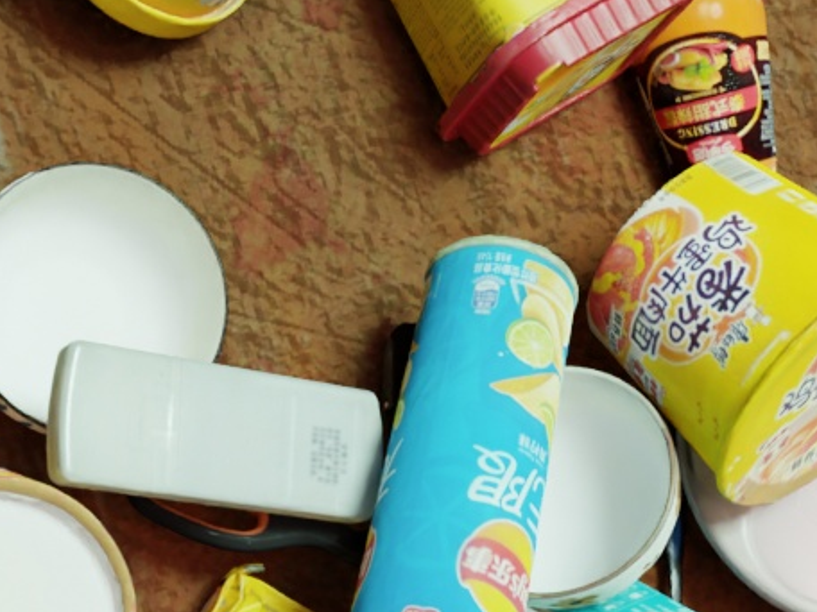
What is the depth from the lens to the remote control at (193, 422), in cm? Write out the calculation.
Edge pixels: (50, 411), (383, 458)
Real size across the line of sight ≈ 13.8 cm
Size in the image = √((383 − 50)² + (458 − 411)²) = 336 px
Focal length ≈ 1640 px
Distance = focal length × real size ÷ size in the image = 1640 × 13.8 ÷ 336 = 67.4 cm
